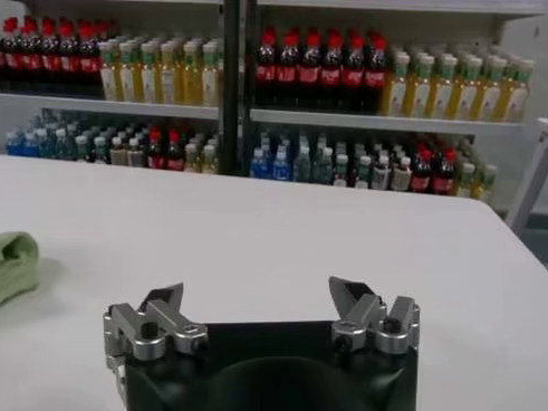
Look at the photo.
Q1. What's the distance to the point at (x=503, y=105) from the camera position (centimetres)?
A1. about 122.7 centimetres

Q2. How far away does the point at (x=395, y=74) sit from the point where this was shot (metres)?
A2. about 1.207 metres

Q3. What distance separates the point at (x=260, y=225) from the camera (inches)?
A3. about 19.2 inches

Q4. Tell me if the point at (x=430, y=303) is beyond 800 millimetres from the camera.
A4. no

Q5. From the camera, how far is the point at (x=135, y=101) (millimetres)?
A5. about 1291 millimetres

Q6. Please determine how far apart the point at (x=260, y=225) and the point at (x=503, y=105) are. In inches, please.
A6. about 43.6 inches

